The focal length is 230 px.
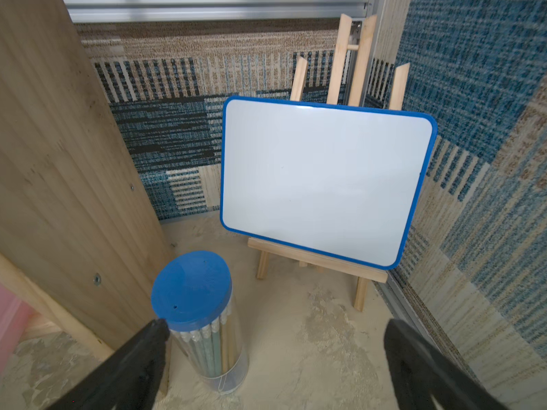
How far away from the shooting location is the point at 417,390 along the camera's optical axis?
0.079m

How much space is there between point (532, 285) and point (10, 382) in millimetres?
677

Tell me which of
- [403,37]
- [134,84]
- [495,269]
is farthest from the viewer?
[134,84]

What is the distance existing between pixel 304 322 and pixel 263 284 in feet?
0.319

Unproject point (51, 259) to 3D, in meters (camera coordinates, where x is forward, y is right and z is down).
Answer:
(0.157, -0.150, 0.034)

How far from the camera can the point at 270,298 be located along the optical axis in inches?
16.30

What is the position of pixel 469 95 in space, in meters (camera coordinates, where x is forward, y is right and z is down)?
(0.282, 0.244, -0.127)

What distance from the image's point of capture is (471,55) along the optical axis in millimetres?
272

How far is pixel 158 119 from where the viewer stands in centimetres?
46.4

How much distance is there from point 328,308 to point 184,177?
1.333 feet

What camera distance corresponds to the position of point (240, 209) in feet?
1.323

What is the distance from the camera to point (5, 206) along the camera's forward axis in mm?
131

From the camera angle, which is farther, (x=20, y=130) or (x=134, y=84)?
(x=134, y=84)

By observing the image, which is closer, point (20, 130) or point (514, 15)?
point (20, 130)

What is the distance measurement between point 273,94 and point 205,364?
44.8cm

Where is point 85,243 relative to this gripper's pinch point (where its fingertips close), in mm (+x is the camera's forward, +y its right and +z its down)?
(97, -158, -20)

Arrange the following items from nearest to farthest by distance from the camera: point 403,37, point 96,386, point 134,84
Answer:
point 96,386 → point 403,37 → point 134,84

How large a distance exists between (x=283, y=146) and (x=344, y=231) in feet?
0.506

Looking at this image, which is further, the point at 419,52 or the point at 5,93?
the point at 419,52

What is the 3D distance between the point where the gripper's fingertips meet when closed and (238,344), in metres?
0.209

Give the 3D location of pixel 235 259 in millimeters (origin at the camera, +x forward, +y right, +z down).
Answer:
(475, -79, 105)

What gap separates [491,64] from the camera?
9.98 inches

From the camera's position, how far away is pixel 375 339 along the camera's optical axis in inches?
14.42

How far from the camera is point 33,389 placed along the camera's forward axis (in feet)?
1.066

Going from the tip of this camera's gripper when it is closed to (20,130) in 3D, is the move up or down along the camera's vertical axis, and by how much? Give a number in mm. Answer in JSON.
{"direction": "up", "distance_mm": 94}

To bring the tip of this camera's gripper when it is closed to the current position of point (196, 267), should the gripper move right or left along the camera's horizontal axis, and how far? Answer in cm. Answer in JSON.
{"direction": "left", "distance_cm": 7.3}

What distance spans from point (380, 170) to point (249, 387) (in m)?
0.335
